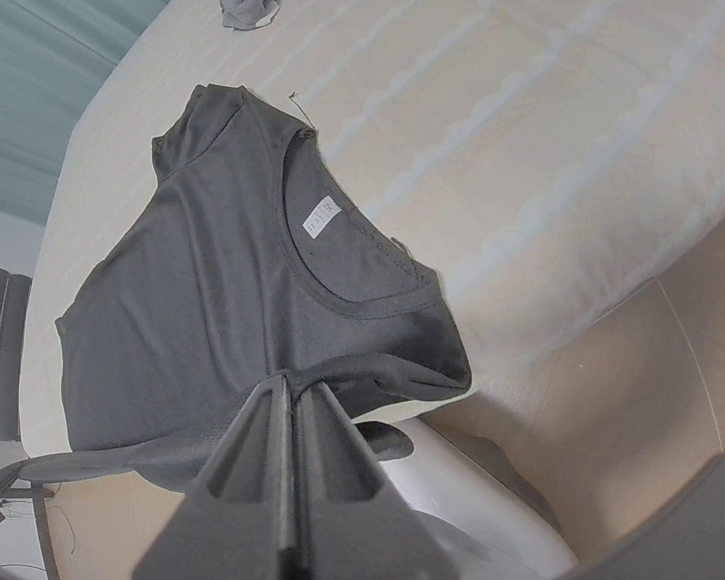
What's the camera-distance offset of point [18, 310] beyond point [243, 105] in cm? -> 101.2
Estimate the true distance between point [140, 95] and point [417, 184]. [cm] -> 74.5
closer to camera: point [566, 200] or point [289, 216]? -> point [566, 200]
